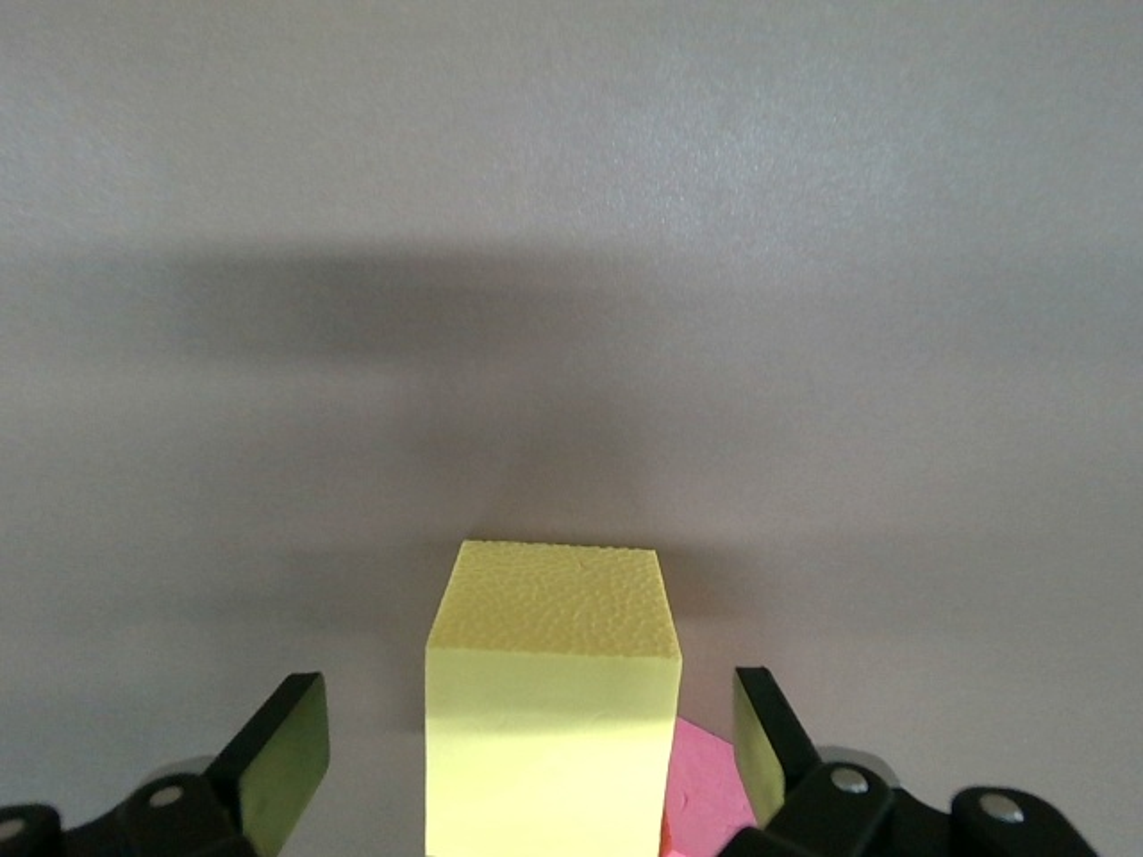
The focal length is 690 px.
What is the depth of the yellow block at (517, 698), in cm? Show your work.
Actual size ~ 5.9 cm
Edge pixels: (425, 698), (675, 698)
Size in the image = 675 - 425 = 250 px
Distance = focal length * actual size / size in the image = 690 * 5.9 / 250 = 16.3 cm
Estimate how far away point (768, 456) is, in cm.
20.5
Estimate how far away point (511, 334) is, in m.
0.195
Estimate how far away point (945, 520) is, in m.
0.211
